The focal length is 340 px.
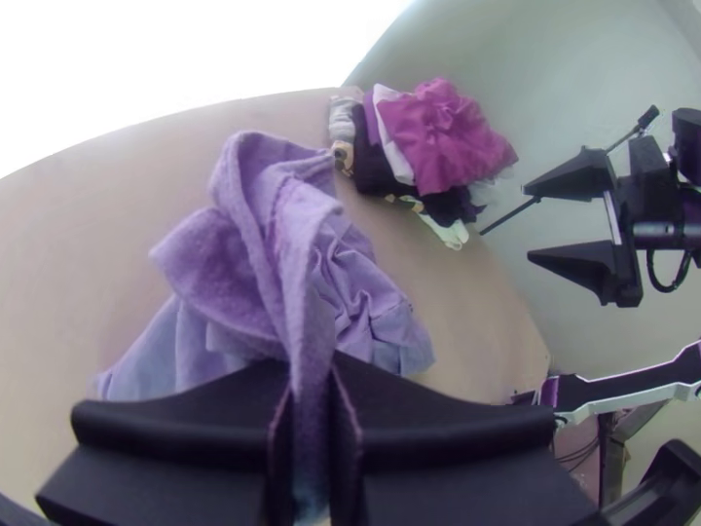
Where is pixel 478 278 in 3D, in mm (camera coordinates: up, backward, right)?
(-27, -591, 238)

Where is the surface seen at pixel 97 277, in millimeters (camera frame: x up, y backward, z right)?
(-12, -239, -225)

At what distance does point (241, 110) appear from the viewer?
43.3 cm

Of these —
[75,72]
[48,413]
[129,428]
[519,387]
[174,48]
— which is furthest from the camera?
[519,387]

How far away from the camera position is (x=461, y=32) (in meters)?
1.15

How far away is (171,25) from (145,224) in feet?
1.31

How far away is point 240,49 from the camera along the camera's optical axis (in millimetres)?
575

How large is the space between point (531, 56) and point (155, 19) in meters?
1.62

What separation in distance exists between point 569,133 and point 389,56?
42.53 inches

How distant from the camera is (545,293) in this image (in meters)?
1.79

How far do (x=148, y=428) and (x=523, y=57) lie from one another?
185.0cm

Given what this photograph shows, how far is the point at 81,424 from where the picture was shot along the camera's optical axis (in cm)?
3.3

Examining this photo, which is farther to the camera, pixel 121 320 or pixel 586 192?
pixel 586 192

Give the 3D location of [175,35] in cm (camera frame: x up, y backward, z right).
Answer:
(40.5, -42.9, -29.1)

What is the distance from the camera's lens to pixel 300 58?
74.0cm

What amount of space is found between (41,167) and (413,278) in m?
0.50

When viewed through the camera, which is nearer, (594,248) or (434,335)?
(594,248)

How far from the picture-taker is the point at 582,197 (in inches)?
11.05

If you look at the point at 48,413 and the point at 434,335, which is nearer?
the point at 48,413

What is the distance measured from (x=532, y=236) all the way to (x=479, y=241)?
1301 mm

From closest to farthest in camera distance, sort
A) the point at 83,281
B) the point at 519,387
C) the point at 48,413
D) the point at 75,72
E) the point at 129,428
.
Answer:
the point at 129,428 < the point at 48,413 < the point at 83,281 < the point at 75,72 < the point at 519,387

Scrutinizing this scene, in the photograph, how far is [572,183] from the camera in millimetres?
272

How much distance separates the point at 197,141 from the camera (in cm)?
36.6
